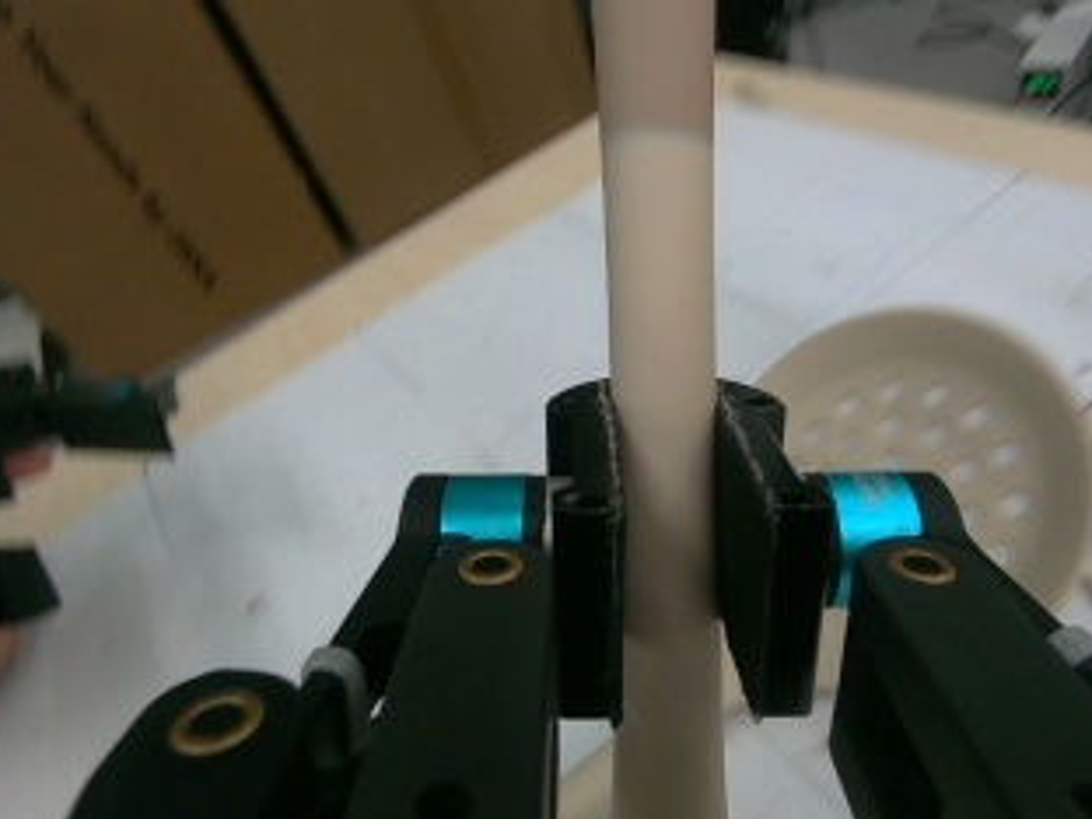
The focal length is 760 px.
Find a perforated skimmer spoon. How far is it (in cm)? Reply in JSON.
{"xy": [922, 411], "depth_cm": 20.6}
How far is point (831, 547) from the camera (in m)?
0.072
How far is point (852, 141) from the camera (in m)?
0.382
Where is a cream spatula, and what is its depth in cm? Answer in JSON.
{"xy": [656, 211], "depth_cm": 8.6}
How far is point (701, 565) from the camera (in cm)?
9.1
